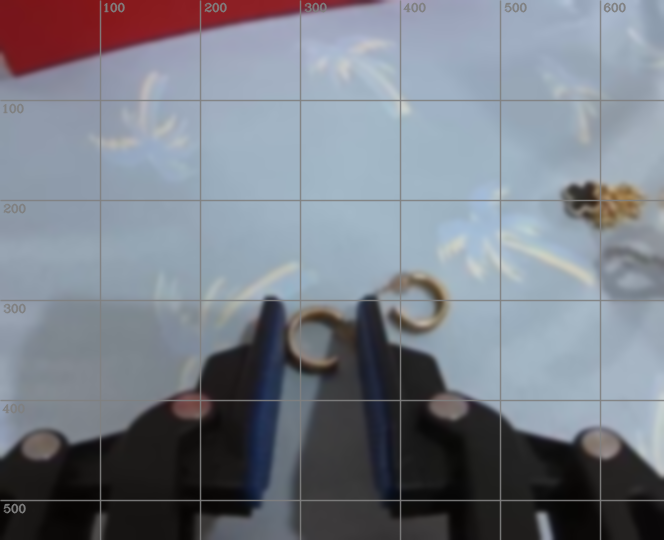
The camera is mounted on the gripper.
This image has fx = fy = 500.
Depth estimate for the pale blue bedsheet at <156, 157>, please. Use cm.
16 centimeters
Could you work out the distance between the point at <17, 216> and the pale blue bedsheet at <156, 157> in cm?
5 centimeters
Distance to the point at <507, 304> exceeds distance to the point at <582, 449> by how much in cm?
7 centimeters
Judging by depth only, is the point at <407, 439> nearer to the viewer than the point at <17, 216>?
yes
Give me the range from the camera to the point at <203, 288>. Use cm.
14 centimeters
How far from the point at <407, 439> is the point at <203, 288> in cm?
8 centimeters
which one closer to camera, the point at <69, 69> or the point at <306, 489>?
the point at <306, 489>
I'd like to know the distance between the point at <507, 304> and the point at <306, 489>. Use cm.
8 centimeters
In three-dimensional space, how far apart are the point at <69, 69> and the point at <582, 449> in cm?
22 centimeters
